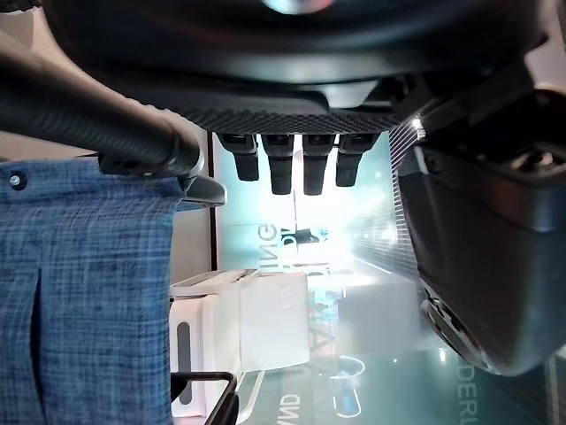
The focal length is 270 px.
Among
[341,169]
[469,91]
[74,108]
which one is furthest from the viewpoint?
[341,169]

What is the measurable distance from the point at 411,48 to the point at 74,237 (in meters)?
0.223

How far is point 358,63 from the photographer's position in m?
0.053

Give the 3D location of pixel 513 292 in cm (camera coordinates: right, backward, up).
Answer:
(5.1, -6.3, -1.6)

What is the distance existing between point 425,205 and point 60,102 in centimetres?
12.0

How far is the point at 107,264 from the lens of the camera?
0.176 metres

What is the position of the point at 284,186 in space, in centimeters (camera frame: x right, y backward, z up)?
(-0.6, -14.4, 2.0)

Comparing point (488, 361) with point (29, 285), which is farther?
point (29, 285)

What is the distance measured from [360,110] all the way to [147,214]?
0.551ft

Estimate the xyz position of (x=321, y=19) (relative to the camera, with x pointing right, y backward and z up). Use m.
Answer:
(0.004, -0.045, 0.034)

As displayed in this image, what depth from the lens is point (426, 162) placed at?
72 millimetres

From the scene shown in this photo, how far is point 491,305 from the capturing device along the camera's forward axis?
6.7cm

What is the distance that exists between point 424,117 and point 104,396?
219 mm

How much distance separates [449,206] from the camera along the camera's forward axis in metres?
0.069

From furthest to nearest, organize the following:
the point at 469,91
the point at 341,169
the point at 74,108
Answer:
the point at 341,169 → the point at 74,108 → the point at 469,91

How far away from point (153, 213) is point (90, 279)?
0.187 ft

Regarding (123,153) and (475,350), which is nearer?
(475,350)

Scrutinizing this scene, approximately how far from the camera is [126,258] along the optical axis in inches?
6.88

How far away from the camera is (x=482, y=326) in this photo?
0.228ft

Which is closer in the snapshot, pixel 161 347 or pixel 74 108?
pixel 74 108

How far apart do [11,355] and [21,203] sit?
0.112 m

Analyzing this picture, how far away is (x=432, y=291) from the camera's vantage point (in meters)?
0.087

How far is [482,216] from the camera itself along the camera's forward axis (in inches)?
2.45
